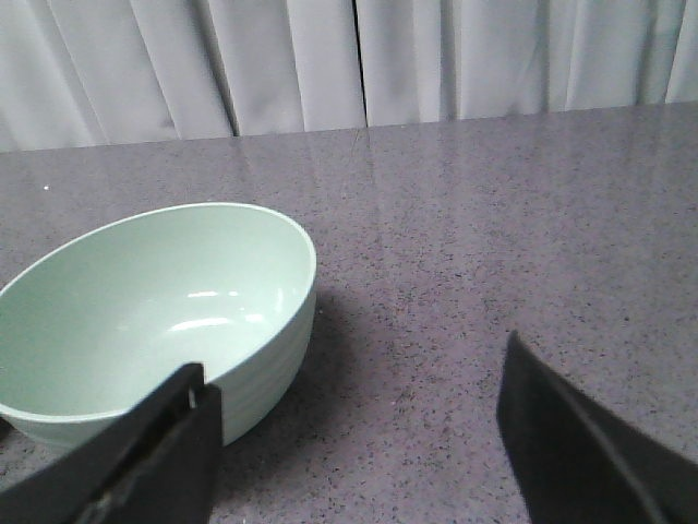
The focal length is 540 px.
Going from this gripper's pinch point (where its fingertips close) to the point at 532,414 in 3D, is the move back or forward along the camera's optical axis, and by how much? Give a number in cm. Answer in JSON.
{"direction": "back", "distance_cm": 2.0}

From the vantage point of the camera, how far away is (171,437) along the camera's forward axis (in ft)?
0.30

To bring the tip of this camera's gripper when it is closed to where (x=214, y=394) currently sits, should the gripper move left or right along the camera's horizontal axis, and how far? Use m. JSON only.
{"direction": "left", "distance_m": 0.030}

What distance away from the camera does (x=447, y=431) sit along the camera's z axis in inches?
12.72

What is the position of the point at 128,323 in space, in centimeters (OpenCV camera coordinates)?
(-15.9, 5.4, 39.4)

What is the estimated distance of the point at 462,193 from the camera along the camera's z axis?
0.57m

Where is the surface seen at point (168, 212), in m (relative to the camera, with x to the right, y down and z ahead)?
(-0.131, -0.028, 0.399)

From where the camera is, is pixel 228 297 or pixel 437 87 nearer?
pixel 228 297

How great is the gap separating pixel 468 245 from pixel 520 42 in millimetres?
332

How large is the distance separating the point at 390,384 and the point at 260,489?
10.5 cm

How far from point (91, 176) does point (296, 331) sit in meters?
0.57

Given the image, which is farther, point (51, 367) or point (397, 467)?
point (51, 367)

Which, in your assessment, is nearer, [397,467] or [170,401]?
[170,401]

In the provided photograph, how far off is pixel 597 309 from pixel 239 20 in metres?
0.56

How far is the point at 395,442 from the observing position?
32.1 centimetres

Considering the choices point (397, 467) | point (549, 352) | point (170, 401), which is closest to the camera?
point (170, 401)

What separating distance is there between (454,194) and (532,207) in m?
0.08

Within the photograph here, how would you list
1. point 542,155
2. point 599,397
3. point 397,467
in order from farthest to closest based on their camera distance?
1. point 542,155
2. point 599,397
3. point 397,467

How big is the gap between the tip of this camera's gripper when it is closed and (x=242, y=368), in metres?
0.15

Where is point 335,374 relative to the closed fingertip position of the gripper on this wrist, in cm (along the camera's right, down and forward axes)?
(-1.0, 5.5, 25.6)

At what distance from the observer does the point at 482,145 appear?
2.177 feet

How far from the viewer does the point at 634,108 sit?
0.70 meters

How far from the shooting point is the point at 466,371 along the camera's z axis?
36.1 centimetres

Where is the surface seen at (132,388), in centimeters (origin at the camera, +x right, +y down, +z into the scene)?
(-14.4, 9.3, 36.5)

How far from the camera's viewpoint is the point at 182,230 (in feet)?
1.33

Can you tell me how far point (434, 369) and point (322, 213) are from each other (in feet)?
0.83

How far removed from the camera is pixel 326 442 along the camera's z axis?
32.7 centimetres
